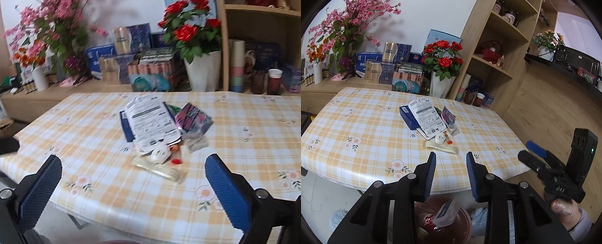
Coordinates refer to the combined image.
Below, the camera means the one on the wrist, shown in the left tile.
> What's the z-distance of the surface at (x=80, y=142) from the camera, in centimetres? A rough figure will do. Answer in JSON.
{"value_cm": 51}
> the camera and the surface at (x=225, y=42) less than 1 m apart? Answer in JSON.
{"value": true}
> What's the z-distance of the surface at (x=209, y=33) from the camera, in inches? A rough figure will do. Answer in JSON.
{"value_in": 23}
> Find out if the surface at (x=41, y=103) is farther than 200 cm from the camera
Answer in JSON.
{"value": false}
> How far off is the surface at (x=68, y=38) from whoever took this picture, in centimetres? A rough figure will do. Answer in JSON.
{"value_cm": 105}
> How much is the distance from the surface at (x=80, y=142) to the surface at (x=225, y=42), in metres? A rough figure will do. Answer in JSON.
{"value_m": 0.61}
